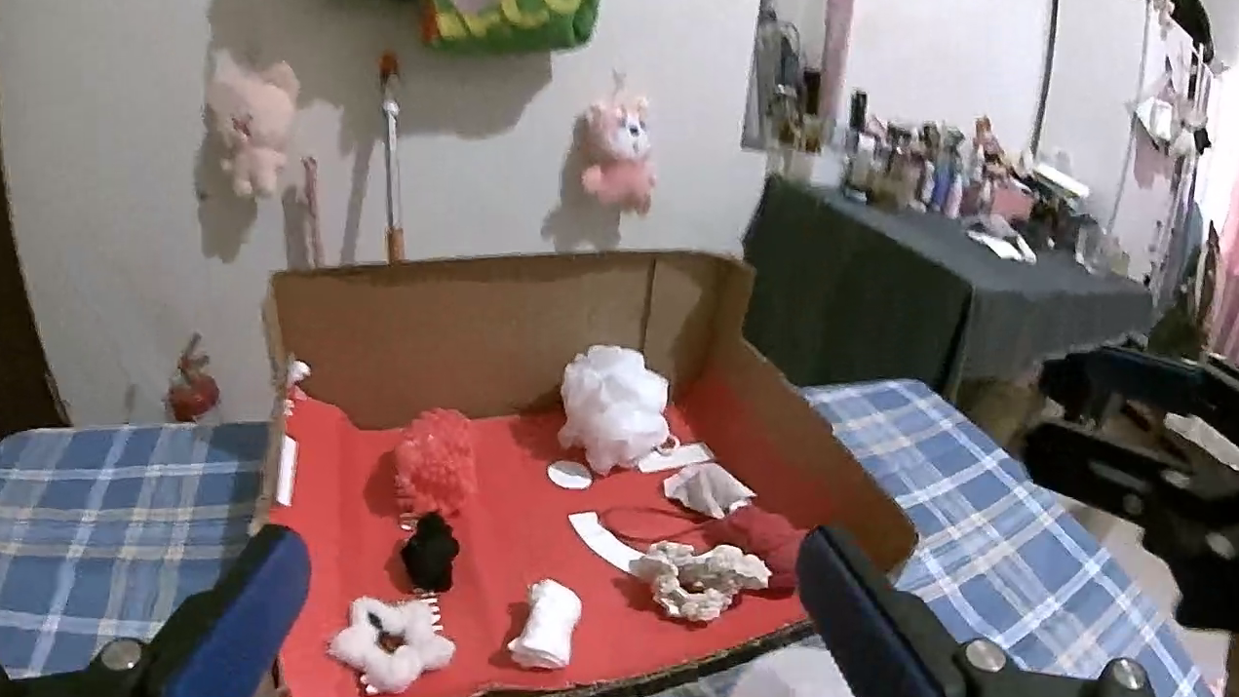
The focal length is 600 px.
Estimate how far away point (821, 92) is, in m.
1.304
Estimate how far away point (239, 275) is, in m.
1.192
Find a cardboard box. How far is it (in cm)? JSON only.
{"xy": [471, 335], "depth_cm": 44.0}
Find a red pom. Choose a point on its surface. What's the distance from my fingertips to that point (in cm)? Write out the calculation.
Where the fingertips would meet: at (550, 514), depth ≈ 13.1 cm
Red pom: at (433, 454), depth ≈ 36.5 cm
Ahead = object depth − fingertip depth = 36.5 − 13.1 = 23.4 cm
Right of the fingertips ≈ -7.3 cm
Down from the fingertips ≈ 2.5 cm
Distance = √(ahead² + right² + down²) = √(23.4² + (-7.3)² + 2.5²) = 24.6 cm
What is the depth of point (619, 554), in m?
0.365
